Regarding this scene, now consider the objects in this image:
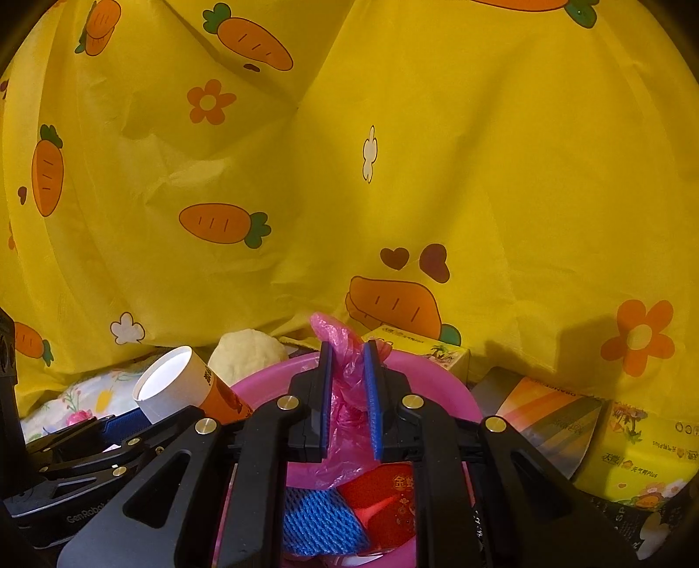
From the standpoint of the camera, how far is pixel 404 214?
0.293m

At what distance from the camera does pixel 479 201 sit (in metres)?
0.232

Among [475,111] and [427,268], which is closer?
[475,111]

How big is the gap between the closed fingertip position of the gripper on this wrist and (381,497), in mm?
149

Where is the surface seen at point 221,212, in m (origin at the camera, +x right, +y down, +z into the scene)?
(-0.224, -0.131, 0.430)

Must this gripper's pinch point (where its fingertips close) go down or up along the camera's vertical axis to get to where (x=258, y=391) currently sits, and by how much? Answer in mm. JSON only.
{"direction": "down", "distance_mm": 74}

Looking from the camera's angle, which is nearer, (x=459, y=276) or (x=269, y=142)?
(x=459, y=276)

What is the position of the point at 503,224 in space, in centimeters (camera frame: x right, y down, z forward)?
(14.8, -5.9, 22.1)

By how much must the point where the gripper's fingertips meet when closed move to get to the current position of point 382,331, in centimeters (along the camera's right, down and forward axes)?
(5.1, 3.0, 26.5)

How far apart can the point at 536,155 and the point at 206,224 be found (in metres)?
0.488

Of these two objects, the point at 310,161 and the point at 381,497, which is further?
the point at 310,161

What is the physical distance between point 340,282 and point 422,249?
0.191 metres

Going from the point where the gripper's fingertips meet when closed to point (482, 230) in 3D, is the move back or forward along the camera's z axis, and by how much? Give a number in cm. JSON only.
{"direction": "forward", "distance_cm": 11.5}

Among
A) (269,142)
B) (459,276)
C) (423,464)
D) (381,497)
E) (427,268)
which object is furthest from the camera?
(269,142)

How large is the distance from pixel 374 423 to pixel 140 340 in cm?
45.3

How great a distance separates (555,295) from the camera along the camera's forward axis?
0.197 metres

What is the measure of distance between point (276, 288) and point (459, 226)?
0.370 m

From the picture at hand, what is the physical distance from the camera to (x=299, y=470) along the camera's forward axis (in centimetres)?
13.9

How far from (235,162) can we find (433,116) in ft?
1.108

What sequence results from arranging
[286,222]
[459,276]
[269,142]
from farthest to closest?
[286,222], [269,142], [459,276]

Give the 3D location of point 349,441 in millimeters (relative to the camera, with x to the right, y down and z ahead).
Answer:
(1, 84, 129)

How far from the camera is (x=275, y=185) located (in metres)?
0.445

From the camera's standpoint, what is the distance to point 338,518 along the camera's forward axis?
0.516 ft

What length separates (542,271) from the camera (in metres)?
0.202

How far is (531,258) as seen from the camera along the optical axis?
20.9cm

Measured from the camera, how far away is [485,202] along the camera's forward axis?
0.227 m

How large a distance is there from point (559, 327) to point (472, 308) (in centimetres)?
11.0
